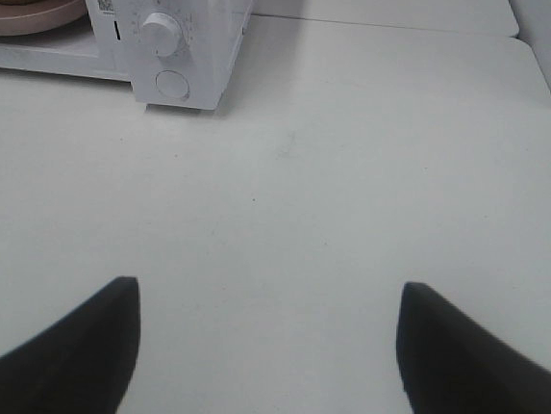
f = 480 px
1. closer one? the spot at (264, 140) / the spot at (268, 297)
The spot at (268, 297).
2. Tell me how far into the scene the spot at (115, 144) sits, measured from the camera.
49.7 centimeters.
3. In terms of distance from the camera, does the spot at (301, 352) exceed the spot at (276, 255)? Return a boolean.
False
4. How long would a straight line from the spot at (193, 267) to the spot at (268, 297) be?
6.9 centimeters.
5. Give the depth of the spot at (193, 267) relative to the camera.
40.3 centimeters.
